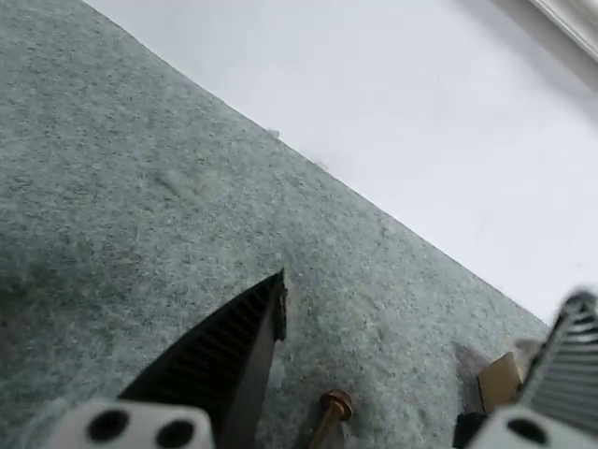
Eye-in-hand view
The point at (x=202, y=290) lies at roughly 257 millimetres from the camera.
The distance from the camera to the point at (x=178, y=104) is 378 millimetres.
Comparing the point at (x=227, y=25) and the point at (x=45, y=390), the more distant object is the point at (x=227, y=25).
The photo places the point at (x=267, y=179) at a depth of 385 millimetres.
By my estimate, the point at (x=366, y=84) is 406 millimetres from the camera.
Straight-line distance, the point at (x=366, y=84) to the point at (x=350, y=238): 149 millimetres.
